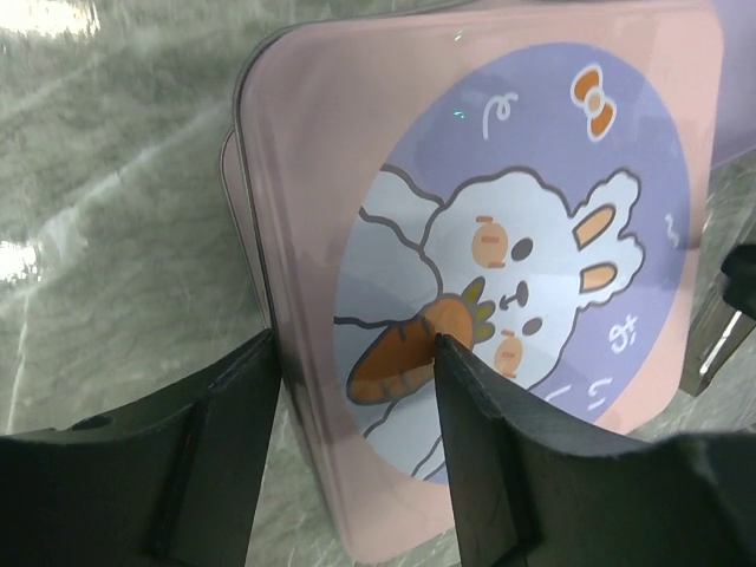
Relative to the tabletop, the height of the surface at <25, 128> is 0 mm.
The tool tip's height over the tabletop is 54 mm.
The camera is 172 mm above the tabletop.
